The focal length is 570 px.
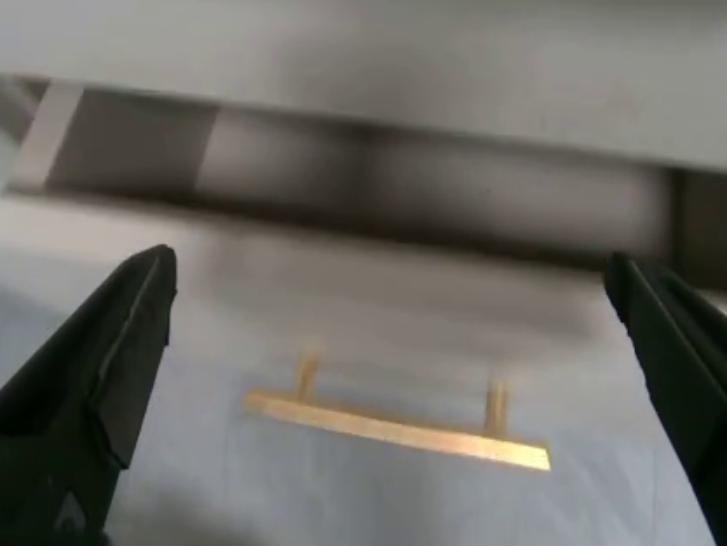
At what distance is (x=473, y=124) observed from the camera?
180mm

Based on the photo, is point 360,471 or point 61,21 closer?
point 61,21

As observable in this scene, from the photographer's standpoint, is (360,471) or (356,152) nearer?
(356,152)

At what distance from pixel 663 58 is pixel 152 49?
142mm

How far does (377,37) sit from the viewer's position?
150 mm

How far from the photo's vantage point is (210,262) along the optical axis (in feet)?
0.651

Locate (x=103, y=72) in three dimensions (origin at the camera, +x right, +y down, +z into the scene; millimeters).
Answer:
(-87, -67, 188)

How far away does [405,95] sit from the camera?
172 millimetres

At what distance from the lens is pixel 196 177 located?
360 millimetres

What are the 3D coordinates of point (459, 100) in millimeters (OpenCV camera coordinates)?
(28, -51, 169)

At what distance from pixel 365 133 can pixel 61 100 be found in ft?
0.594

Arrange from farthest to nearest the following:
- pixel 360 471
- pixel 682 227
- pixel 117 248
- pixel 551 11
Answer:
pixel 360 471 → pixel 682 227 → pixel 117 248 → pixel 551 11

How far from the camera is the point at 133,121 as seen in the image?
292mm

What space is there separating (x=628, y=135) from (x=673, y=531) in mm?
603

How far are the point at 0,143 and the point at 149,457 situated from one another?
505mm

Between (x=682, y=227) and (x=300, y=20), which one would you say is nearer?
(x=300, y=20)

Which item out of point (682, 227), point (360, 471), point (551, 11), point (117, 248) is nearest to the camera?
point (551, 11)

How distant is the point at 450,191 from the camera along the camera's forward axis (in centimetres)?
35.7

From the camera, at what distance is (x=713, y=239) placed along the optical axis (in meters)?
0.283

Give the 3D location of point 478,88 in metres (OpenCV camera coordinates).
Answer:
(0.032, -0.052, 0.162)

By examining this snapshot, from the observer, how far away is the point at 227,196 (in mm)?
368

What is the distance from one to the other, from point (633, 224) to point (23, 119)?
330 millimetres

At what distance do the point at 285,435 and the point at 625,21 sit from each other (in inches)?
24.28
